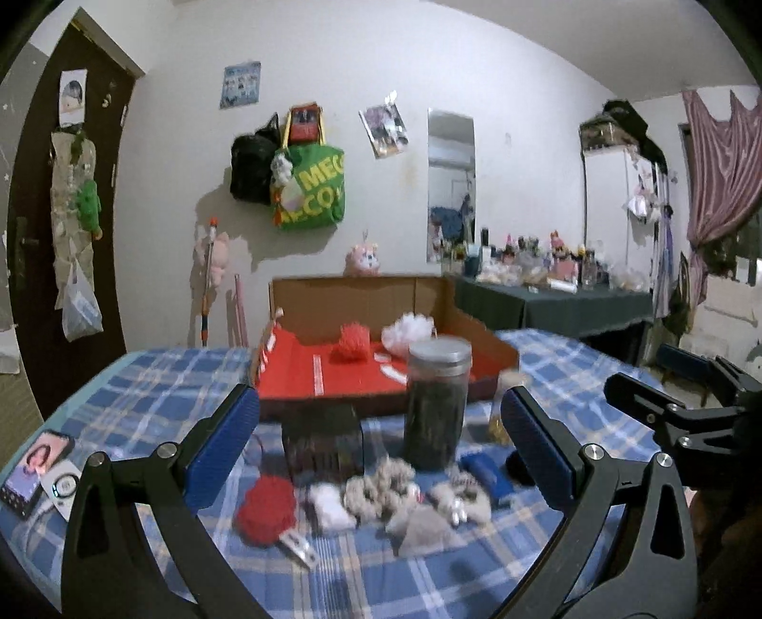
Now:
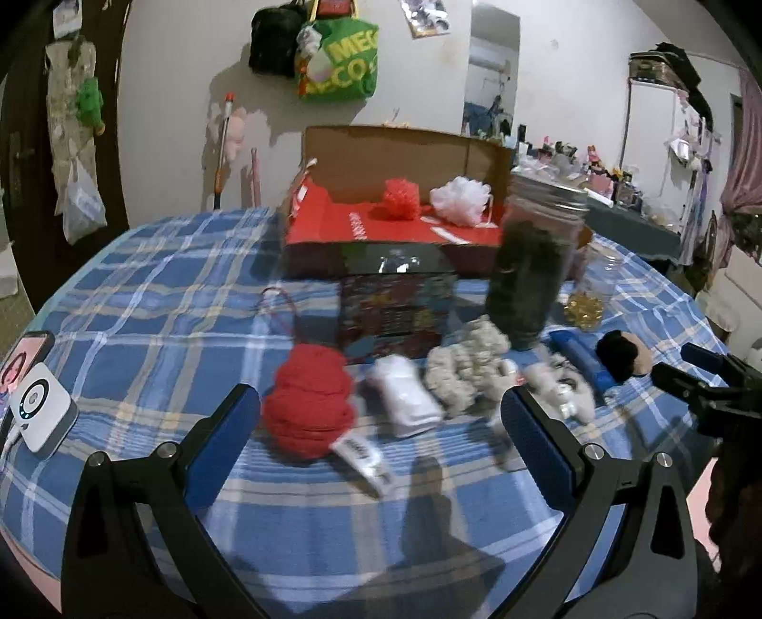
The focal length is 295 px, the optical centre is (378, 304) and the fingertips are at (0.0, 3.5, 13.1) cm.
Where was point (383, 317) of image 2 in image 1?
[315, 460]
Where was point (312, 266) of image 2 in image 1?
[278, 412]
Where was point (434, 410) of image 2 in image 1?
[348, 520]
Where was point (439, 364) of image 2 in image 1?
[352, 490]
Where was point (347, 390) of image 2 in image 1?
[291, 506]
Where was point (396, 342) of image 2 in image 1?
[328, 473]
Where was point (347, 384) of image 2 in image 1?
[292, 502]
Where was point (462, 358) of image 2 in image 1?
[369, 486]
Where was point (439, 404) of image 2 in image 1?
[353, 516]
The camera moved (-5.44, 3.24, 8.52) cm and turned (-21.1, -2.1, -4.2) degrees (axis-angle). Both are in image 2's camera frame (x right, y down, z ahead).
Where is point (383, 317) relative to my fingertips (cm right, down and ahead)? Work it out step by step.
Same point in image 1: (315, 460)
Lens distortion: too large to triangulate
Estimated depth ≈ 17.2 cm
Right of the camera = (x − centre x) × depth / focal length = (383 − 378) × 17.2 / 295 = 0.3 cm
Down from the camera = (y − centre y) × depth / focal length = (317 − 304) × 17.2 / 295 = 0.8 cm
From the fingertips = (right, down, depth) − fingertips = (0.3, 0.8, 17.2) − (0.0, 3.5, 13.1) = (0.3, -2.7, 4.1) cm
Between the fingers? no
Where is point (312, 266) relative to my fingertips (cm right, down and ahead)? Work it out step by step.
Same point in image 1: (278, 412)
Lens distortion: too large to triangulate
Estimated depth ≈ 26.2 cm
Right of the camera = (x − centre x) × depth / focal length = (312 − 378) × 26.2 / 295 = -5.9 cm
Down from the camera = (y − centre y) × depth / focal length = (266 − 304) × 26.2 / 295 = -3.4 cm
From the fingertips = (right, down, depth) − fingertips = (-5.9, -3.4, 26.2) − (0.0, 3.5, 13.1) = (-5.9, -6.9, 13.1) cm
Between the fingers? no
